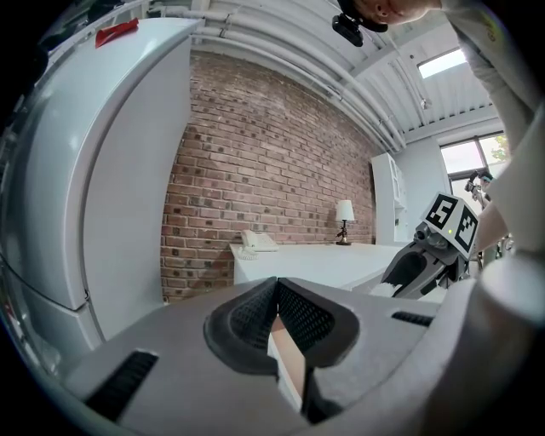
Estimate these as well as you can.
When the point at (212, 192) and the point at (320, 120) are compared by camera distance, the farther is the point at (320, 120).
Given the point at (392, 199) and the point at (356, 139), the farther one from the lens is the point at (356, 139).
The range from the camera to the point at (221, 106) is 712mm.
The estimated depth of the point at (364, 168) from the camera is 1462mm.
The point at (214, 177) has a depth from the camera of 699mm.
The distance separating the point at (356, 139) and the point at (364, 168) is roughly 427mm.
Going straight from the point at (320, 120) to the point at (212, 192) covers 1300mm.
